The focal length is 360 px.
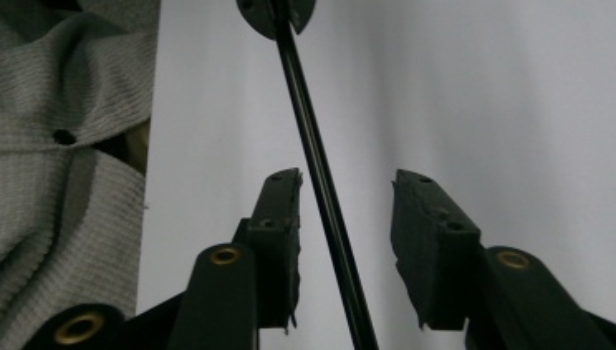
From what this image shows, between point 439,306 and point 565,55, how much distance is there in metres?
0.215

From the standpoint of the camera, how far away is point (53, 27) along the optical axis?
1.098 ft

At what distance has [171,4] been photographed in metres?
0.247

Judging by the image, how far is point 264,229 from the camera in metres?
0.076

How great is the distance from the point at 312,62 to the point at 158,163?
11.3cm

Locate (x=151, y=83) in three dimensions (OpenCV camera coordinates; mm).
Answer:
(-140, -81, 320)

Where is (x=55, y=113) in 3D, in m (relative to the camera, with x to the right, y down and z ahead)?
(-0.192, -0.047, 0.271)

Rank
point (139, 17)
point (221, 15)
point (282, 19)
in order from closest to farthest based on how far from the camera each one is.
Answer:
point (282, 19)
point (221, 15)
point (139, 17)

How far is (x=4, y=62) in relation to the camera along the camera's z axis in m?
0.271

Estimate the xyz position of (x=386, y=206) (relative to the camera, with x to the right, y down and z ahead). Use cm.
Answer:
(4.3, 1.7, 19.7)

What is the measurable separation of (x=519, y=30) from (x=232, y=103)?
0.185 m

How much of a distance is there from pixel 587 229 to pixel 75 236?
0.329 metres

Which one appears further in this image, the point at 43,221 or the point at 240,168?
the point at 43,221

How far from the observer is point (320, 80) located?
22.2 centimetres

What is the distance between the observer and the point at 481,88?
21.3cm

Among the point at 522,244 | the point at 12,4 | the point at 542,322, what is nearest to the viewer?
the point at 542,322

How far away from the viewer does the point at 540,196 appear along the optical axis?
19.3cm

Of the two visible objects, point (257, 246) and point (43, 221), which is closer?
point (257, 246)

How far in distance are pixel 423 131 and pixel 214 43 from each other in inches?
5.70

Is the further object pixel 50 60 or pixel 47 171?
pixel 50 60

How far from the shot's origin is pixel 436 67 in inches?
8.63

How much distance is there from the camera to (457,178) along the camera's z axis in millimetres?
199

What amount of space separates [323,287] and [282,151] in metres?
0.079
